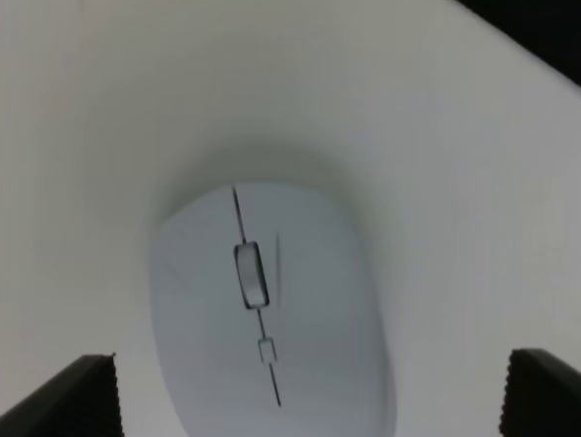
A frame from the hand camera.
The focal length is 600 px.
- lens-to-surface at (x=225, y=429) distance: 0.169 meters
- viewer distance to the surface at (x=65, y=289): 0.167 meters
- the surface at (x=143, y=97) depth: 0.152 meters
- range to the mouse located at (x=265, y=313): 0.160 meters
